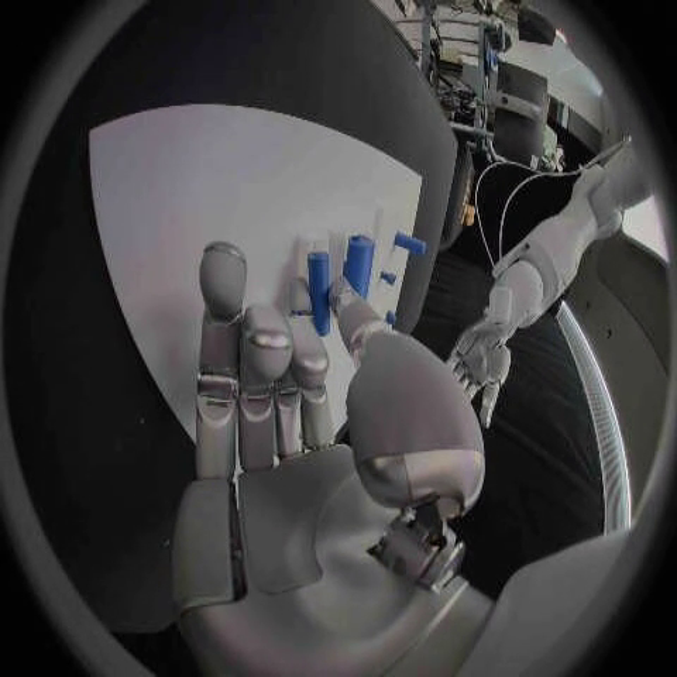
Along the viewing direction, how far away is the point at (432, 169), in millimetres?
302 millimetres.
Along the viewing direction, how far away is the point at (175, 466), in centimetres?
10.5 centimetres.
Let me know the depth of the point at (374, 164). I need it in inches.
6.4 inches.
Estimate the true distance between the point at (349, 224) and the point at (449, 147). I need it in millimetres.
476 millimetres.
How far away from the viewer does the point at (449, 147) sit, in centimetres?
35.4 centimetres.
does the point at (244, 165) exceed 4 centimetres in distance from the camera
Yes.
